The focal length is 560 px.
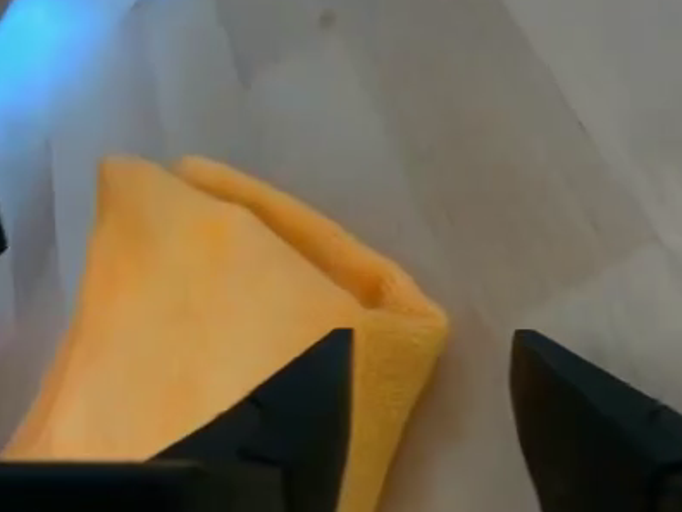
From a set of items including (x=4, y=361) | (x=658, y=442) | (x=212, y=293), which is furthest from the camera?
(x=4, y=361)

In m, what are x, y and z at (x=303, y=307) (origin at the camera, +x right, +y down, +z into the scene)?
(-0.011, 0.015, 0.167)

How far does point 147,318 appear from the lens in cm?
22.0

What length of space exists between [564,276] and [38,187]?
0.303m

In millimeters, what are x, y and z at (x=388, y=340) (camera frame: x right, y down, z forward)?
(12, 21, 137)

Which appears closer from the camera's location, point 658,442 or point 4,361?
point 658,442

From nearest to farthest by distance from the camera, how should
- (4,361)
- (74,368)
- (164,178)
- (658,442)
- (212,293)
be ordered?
(658,442) → (212,293) → (164,178) → (74,368) → (4,361)

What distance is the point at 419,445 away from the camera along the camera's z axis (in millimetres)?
139

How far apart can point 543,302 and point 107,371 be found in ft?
0.591

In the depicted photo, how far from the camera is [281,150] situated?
0.648 feet

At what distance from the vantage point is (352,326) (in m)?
0.152

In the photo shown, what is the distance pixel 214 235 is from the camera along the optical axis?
0.655 ft

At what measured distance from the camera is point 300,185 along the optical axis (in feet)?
0.616

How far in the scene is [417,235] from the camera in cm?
15.3

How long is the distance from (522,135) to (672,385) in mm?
68

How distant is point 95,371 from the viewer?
0.783 ft

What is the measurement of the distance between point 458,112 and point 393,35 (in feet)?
0.133

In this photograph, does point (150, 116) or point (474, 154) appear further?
point (150, 116)

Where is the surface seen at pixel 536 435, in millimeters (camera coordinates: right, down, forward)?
(32, 29, 88)

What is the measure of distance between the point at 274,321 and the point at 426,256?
2.12 inches

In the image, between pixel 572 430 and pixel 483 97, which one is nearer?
pixel 572 430

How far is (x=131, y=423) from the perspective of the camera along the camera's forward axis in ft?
0.709

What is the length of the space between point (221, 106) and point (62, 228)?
12.5 centimetres
